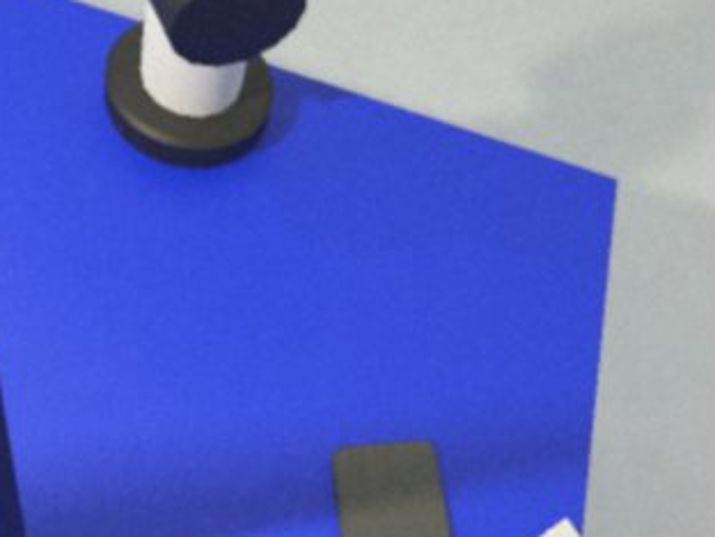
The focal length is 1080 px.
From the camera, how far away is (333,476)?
734 mm

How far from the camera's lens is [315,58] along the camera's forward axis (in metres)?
1.85

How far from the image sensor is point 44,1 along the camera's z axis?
86.7 centimetres

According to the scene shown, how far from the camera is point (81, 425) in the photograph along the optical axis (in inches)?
28.42

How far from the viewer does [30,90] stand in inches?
32.61

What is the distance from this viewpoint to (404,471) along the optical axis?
0.74m

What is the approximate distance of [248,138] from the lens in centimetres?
82.0
